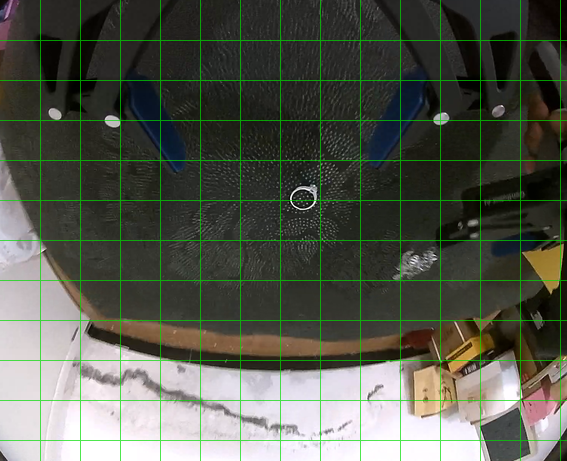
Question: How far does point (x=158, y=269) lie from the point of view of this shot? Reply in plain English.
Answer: Point (x=158, y=269) sits about 21.3 centimeters away.

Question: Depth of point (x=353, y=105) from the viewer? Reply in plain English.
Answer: Approximately 13.3 centimeters.

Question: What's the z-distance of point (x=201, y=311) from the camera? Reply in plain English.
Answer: It's roughly 25.7 centimeters from the lens.

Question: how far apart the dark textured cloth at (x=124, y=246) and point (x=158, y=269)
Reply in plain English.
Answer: Roughly 4.4 centimeters.

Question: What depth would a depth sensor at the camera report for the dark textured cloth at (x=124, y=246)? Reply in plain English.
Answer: About 19.3 centimeters from the camera.

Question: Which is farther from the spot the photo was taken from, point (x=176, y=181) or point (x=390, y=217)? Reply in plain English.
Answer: That would be point (x=390, y=217).

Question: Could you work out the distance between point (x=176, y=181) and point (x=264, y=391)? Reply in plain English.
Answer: That's roughly 135.2 centimeters.

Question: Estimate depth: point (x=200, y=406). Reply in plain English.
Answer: Around 96.6 centimeters.

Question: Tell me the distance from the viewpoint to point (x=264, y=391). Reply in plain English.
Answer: It's 111.0 centimeters away.

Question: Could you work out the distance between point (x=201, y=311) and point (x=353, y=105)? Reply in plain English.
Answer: Straight line: 26.1 centimeters.

